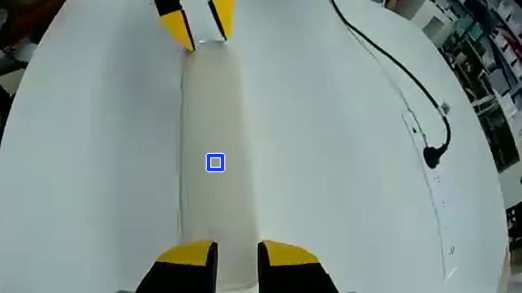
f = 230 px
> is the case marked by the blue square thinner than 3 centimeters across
nope
